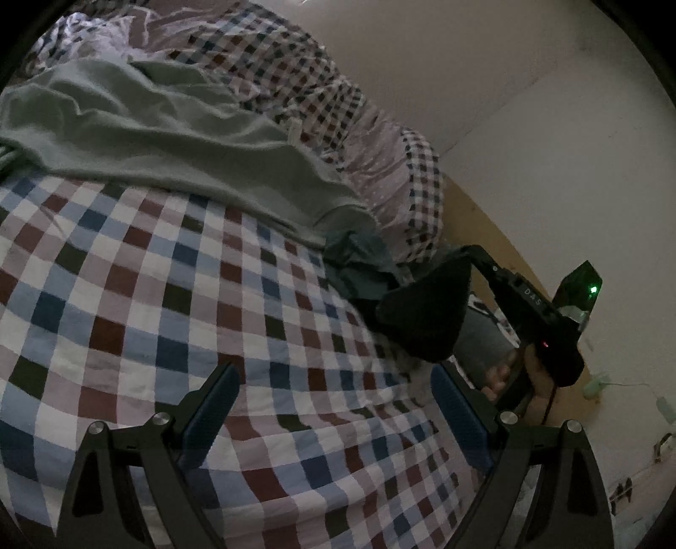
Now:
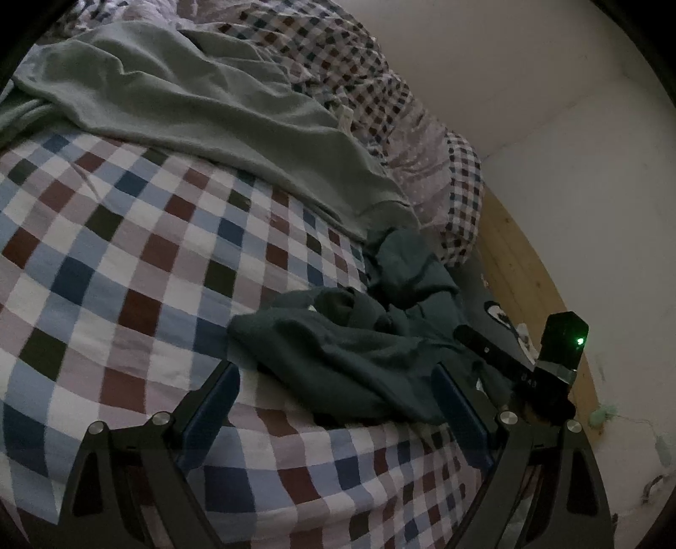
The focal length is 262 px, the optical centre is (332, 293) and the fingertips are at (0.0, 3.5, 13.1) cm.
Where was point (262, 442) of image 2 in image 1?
[225, 445]
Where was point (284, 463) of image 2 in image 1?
[250, 464]
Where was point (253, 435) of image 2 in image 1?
[219, 439]
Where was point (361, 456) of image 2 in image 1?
[330, 455]
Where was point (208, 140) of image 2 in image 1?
[160, 169]
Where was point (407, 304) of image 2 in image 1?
[372, 303]
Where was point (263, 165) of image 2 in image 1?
[215, 187]
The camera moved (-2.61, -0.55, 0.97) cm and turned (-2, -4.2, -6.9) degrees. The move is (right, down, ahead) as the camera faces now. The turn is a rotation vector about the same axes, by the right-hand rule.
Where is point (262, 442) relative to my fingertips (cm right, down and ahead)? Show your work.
In image 1: (225, 445)
Lens distortion: too large to triangulate
Depth ≈ 13.2 cm
Right of the camera ≈ -4.2 cm
Down from the camera ≈ 8.8 cm
Offset = (right, down, depth) - fingertips = (-4.2, 8.8, 13.2) - (0.0, 3.5, 13.1) = (-4.2, 5.3, 0.1) cm
Between the fingers? no
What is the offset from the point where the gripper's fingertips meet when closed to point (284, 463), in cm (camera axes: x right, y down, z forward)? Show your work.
In image 1: (250, 464)
Lens distortion: too large to triangulate
Depth ≈ 13.1 cm
Right of the camera ≈ -2.9 cm
Down from the camera ≈ 10.2 cm
Offset = (right, down, depth) - fingertips = (-2.9, 10.2, 13.1) - (0.0, 3.5, 13.1) = (-2.9, 6.7, 0.0) cm
Between the fingers? no
